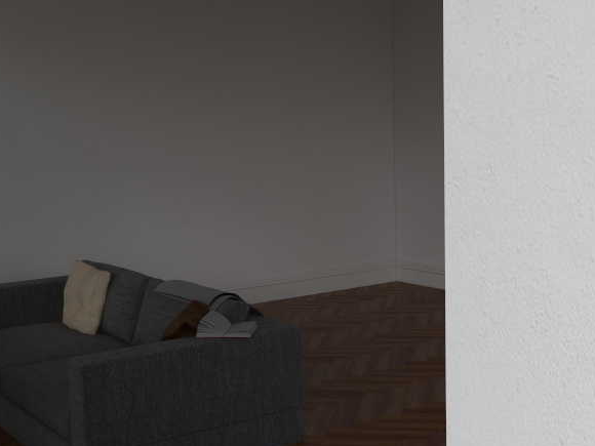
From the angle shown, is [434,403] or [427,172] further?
[427,172]

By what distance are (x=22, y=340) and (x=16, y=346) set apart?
0.46 feet

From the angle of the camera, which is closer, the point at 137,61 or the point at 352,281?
the point at 137,61

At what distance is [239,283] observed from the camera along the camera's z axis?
8.76 metres

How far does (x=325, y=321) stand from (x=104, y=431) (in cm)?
387

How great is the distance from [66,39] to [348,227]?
135 inches

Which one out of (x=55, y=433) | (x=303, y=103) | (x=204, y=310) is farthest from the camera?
(x=303, y=103)

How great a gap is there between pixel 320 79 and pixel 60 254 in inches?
124

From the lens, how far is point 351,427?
5.13 m

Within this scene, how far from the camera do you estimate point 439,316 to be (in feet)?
26.3

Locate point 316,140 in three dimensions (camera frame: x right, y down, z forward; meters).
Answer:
(0.19, -0.82, 9.18)

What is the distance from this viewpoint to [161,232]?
8267 millimetres

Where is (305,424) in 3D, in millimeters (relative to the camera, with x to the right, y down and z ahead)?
(44, 1163, 5191)

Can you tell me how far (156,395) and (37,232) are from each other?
3.63m

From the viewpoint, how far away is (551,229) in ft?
2.33

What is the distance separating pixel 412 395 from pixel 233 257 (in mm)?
3399

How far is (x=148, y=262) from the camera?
821 centimetres

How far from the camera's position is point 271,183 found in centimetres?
891

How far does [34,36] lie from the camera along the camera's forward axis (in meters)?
7.50

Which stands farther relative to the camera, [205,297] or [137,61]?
[137,61]

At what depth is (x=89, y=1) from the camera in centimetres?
775

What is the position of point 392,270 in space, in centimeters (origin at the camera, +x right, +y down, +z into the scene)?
(103, 51, 986)

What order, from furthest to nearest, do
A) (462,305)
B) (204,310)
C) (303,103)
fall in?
(303,103) → (204,310) → (462,305)
